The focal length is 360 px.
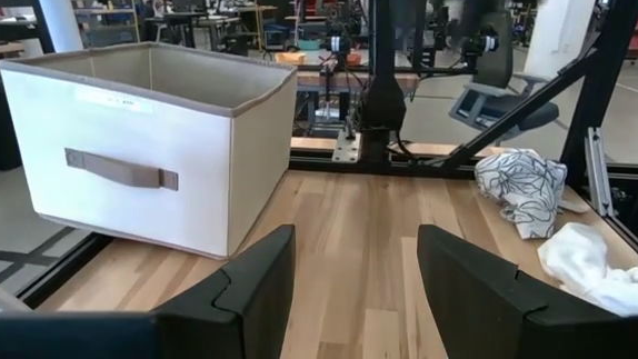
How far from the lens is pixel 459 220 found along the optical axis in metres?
0.55

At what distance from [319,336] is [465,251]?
1.049 ft

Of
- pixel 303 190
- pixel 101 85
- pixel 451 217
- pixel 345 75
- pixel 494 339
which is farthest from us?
pixel 345 75

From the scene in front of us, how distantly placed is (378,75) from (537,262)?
378 mm

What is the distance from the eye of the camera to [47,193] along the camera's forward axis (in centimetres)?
48.1

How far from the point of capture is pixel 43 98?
0.42 m

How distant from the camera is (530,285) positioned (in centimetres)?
6.7

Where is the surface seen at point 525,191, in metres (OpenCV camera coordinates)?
(0.317, 0.019, 0.540)

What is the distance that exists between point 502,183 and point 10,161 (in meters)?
3.32

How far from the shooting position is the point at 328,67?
1752 mm

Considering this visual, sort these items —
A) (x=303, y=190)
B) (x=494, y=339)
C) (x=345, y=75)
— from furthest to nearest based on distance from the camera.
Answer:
(x=345, y=75), (x=303, y=190), (x=494, y=339)

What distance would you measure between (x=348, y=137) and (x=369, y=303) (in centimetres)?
47.5

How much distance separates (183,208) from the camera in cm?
44.9

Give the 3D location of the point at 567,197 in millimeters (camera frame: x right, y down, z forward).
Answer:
(431, 31, 606)

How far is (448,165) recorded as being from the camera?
67.7 cm

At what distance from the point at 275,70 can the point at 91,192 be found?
33.1 centimetres

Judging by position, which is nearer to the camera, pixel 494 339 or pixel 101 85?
pixel 494 339

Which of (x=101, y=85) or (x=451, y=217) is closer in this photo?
(x=101, y=85)

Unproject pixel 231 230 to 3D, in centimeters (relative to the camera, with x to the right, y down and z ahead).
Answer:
(-11.0, 6.5, 46.1)

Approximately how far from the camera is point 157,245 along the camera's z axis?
0.51 m

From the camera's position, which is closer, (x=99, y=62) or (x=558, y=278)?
(x=558, y=278)

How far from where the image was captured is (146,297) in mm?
416

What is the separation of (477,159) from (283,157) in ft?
1.24
